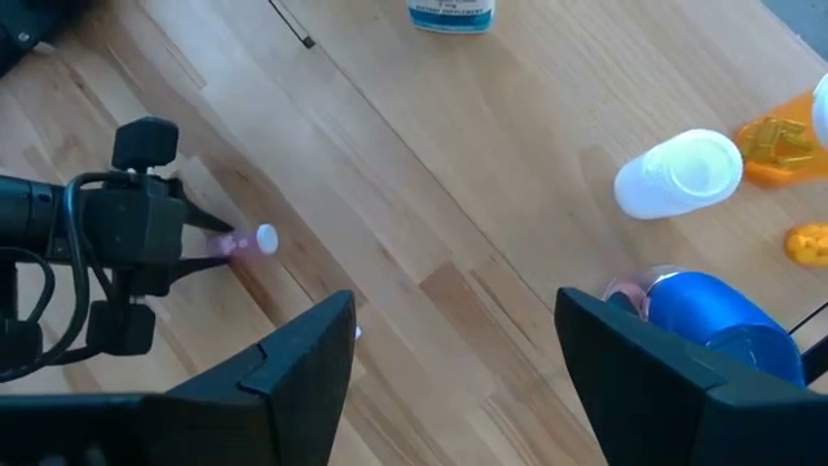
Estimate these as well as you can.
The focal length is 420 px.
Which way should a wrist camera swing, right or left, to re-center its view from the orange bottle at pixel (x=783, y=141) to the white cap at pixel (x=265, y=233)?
left

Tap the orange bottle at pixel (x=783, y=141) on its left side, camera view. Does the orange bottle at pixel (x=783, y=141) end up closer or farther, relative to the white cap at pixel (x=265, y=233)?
farther

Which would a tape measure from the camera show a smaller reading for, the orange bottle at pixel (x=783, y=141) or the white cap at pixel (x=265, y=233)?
the orange bottle

